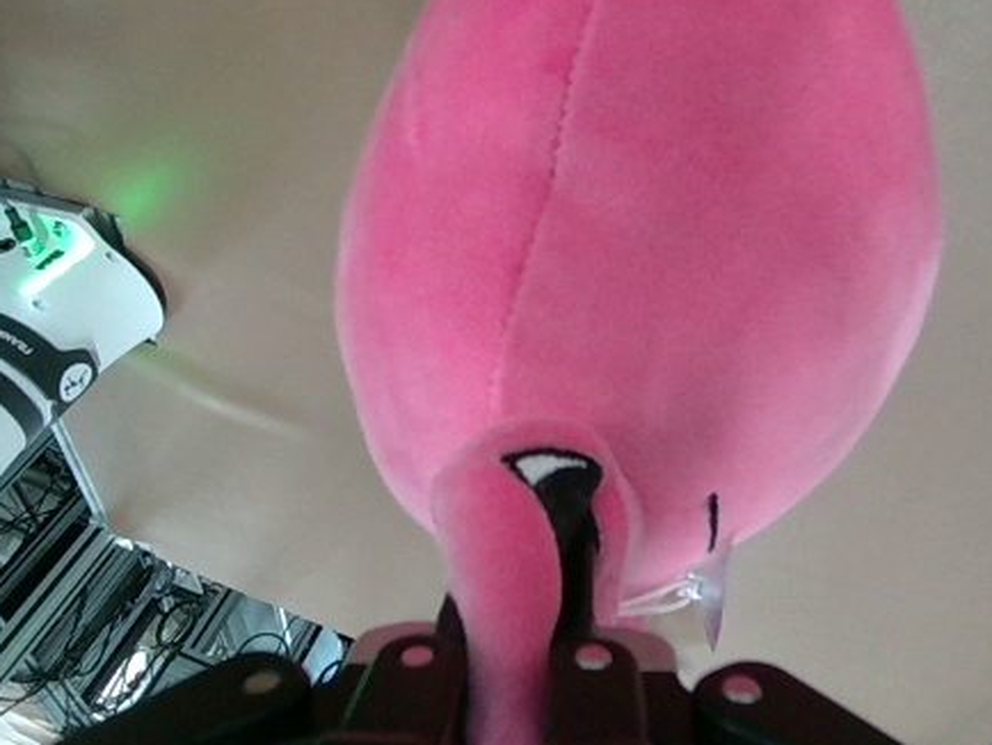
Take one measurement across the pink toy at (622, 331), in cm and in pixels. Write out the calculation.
Real size ≈ 12.5 cm
Edges: (356, 402), (937, 248)
Size in the image = √((937 - 356)² + (402 - 248)²) = 601 px
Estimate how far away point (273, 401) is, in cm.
92.9
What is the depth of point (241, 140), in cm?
67.8
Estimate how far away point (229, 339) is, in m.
0.875
